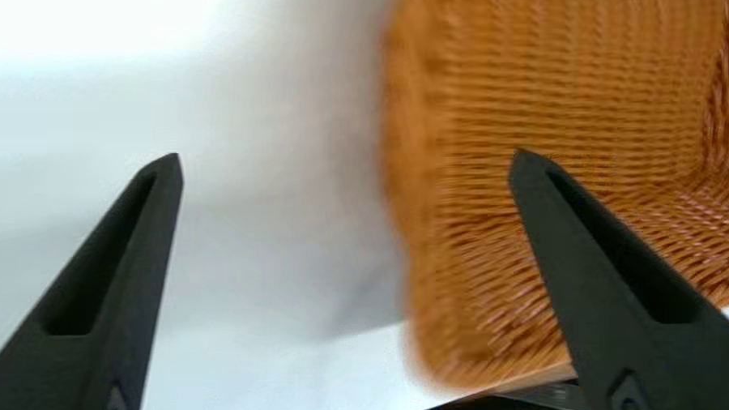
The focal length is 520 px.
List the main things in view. An orange-brown woven basket, a white surface and two dark gripper fingers are in view.
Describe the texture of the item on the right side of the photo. It has a woven, wicker-like texture with ridged strands.
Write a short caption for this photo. Gripper beside an orange-brown woven basket
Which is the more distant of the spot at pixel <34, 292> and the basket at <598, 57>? Looks like the basket at <598, 57>.
